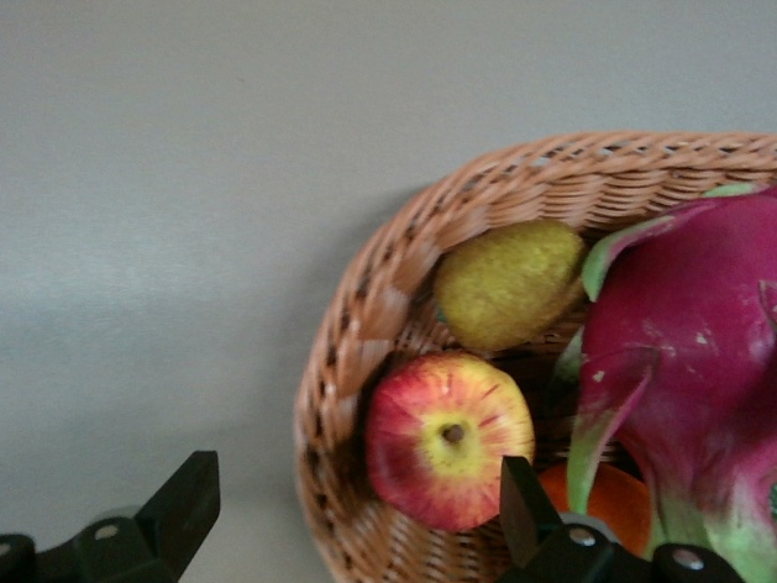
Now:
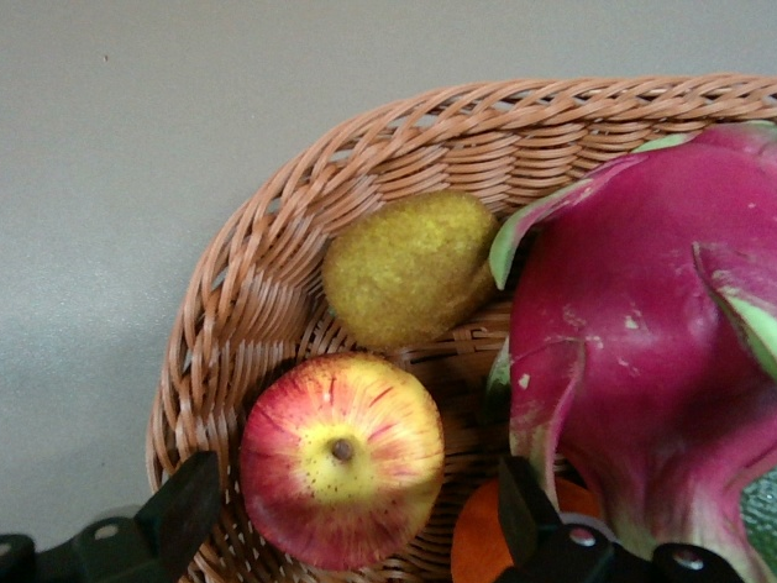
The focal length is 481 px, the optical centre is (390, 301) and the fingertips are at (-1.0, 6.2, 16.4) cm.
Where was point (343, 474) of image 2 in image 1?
[454, 453]
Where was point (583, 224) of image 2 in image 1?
[664, 253]
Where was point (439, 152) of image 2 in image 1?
[544, 188]
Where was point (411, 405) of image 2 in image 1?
[514, 400]
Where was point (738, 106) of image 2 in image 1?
out of view
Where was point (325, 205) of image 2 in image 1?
[448, 230]
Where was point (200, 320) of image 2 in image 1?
[345, 321]
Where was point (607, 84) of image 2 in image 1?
[694, 138]
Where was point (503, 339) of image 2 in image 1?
[567, 343]
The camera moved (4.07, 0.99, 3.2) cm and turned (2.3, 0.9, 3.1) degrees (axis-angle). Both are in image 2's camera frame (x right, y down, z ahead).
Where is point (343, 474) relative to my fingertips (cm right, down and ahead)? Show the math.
Match in image 1: (454, 453)
Lens distortion: small
Without the rotation = (454, 453) rotated by (-2.3, -0.9, -3.1) degrees = (456, 471)
Disparity in x = 456 - 343 = 113 px
Pixels from centre = 456 - 390 = 66 px
Depth = (focal length * move right - pixels from centre * move ahead) / disparity = (481 * 4.07 - 66 * 3.2) / 113 = (1957.67 - 211.2) / 113 = 1746.47 / 113 = 15.5 cm
Right of the camera = (x - centre x) * depth / focal length = (343 - 390) * 15.5 / 481 = -1.5 cm
Down from the camera = (y - centre y) * depth / focal length = (474 - 301) * 15.5 / 481 = 5.6 cm
Offset = (right, down, depth) - fingertips = (-1.5, 5.6, 15.5) - (-1.0, 6.2, 16.4) = (-0.5, -0.6, -0.9) cm
Between the fingers? yes
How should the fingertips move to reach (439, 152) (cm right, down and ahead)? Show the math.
Match in image 1: (544, 188)
Lens distortion: small
Without the rotation = (544, 188) rotated by (-2.3, -0.9, -3.1) degrees = (529, 201)
Disparity in x = 529 - 439 = 90 px
Pixels from centre = 529 - 390 = 139 px
Depth = (focal length * move right - pixels from centre * move ahead) / disparity = (481 * 4.07 - 139 * 3.2) / 90 = (1957.67 - 444.8) / 90 = 1512.87 / 90 = 16.8 cm
Right of the camera = (x - centre x) * depth / focal length = (439 - 390) * 16.8 / 481 = 1.7 cm
Down from the camera = (y - centre y) * depth / focal length = (152 - 301) * 16.8 / 481 = -5.2 cm
Offset = (right, down, depth) - fingertips = (1.7, -5.2, 16.8) - (-1.0, 6.2, 16.4) = (2.7, -11.4, 0.4) cm
Between the fingers? no
